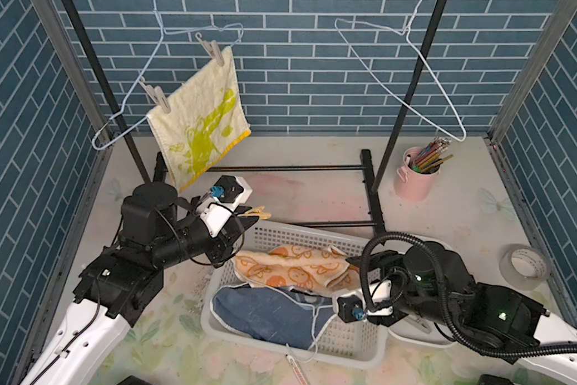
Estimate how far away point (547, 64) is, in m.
1.05
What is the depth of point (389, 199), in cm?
110.7
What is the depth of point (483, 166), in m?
1.19
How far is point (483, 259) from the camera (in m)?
0.98
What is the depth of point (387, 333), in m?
0.78
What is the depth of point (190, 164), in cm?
88.4
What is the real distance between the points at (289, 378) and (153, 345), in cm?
28.8
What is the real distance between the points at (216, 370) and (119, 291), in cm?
42.2
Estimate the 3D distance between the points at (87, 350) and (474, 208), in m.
0.96
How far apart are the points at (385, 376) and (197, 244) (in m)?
0.49
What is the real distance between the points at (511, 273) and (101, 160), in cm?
113.6
